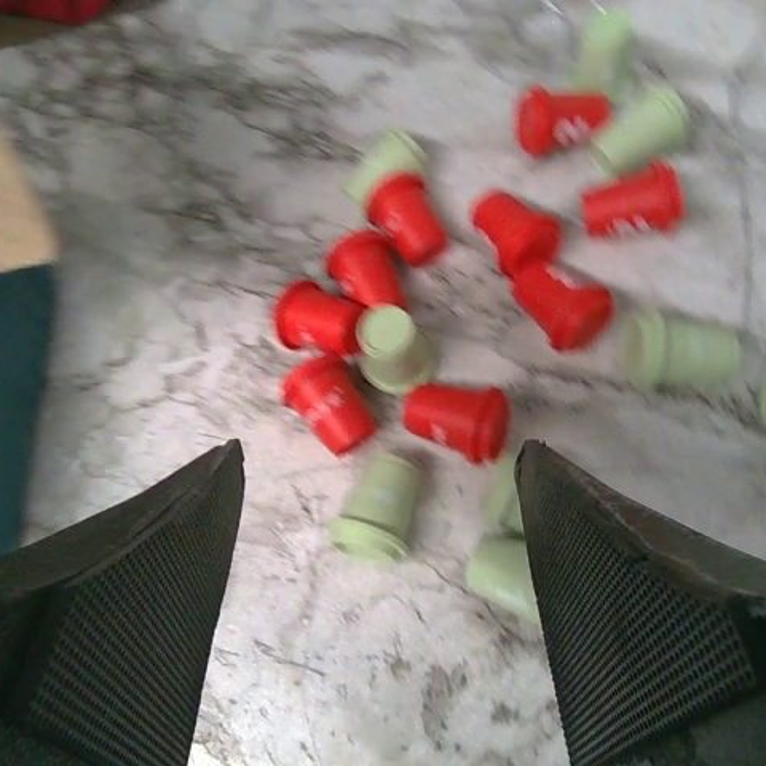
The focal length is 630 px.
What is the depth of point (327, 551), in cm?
29.3
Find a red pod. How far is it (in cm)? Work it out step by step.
Position in the image: (458, 418)
Edge pixels: (403, 419), (507, 427)
Size in pixels = √((507 - 403)² + (427 - 419)²) = 104 px
Actual size ≈ 4.6 cm
Distance = focal length × actual size / size in pixels = 630 × 4.6 / 104 = 27.9 cm
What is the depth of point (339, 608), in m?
0.282
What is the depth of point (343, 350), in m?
0.295
